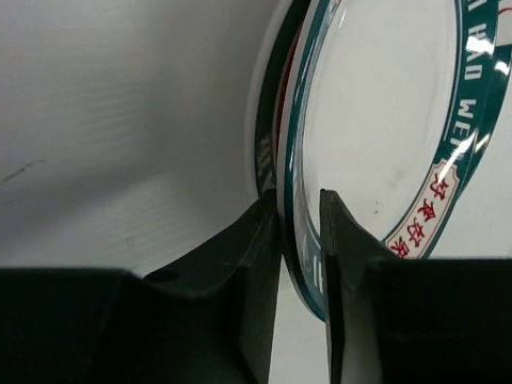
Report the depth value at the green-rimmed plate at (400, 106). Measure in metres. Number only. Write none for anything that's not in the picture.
0.239
